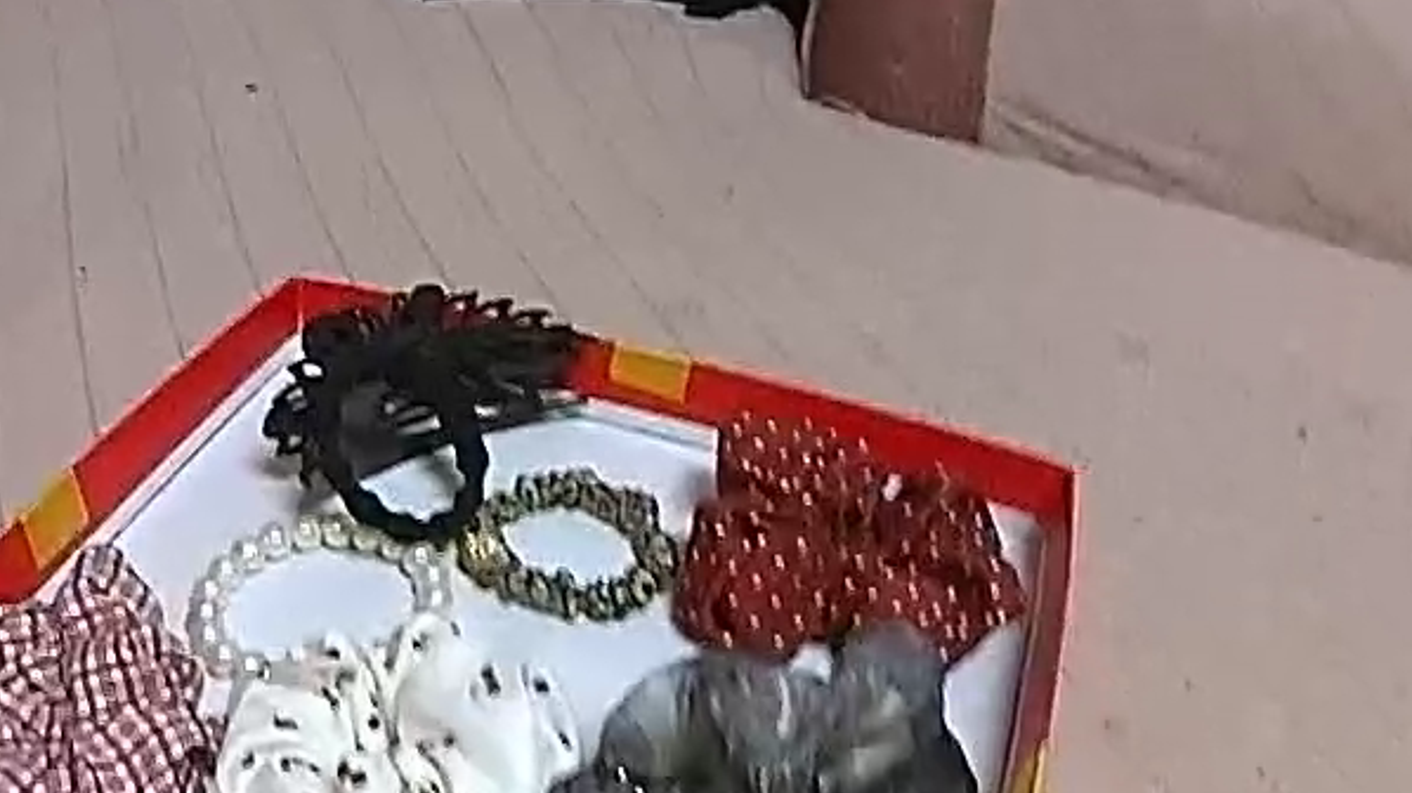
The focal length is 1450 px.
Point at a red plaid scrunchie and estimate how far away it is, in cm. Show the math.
Position in the image: (811, 541)
Endpoints: (696, 521), (1020, 586)
Size in pixels = √((1020 - 696)² + (586 - 521)²) = 330 px
True size ≈ 8.6 cm
Distance from the camera = focal length × true size / size in pixels = 1450 × 8.6 / 330 = 37.8 cm
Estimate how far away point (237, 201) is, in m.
0.59
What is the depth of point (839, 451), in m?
0.41
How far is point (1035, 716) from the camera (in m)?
0.34
